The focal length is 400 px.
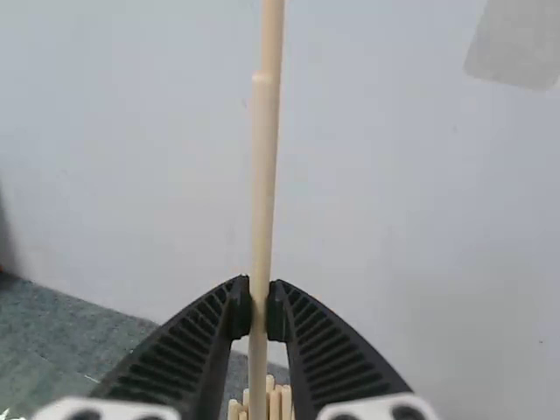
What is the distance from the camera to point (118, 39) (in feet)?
1.068

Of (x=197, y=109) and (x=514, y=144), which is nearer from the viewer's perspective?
(x=514, y=144)

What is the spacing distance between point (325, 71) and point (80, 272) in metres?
0.404

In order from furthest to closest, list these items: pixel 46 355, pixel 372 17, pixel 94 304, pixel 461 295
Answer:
1. pixel 94 304
2. pixel 46 355
3. pixel 461 295
4. pixel 372 17

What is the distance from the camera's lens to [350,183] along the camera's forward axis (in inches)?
13.67

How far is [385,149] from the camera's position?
32.2cm

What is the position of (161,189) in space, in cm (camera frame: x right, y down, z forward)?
(-11.5, -1.6, 40.2)

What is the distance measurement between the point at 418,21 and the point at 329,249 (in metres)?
0.214

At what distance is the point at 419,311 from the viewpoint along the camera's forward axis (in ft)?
1.283

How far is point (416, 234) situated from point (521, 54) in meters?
0.162

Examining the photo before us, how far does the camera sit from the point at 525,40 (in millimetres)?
259

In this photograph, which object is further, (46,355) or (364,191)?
(46,355)

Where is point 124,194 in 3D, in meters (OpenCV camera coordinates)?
(-0.160, -0.011, 0.421)

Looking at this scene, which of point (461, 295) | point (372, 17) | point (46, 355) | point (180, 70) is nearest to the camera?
point (372, 17)

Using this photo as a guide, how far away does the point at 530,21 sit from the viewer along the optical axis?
253 millimetres

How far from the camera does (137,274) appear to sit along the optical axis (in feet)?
1.580

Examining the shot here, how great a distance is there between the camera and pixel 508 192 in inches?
12.39

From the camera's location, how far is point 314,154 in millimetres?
340

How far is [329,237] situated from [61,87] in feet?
0.936

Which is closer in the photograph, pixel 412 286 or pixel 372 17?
pixel 372 17

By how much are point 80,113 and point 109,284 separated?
0.755 feet

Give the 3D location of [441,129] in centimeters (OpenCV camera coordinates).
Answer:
(12.5, -5.7, 30.1)

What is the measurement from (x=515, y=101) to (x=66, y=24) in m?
0.354
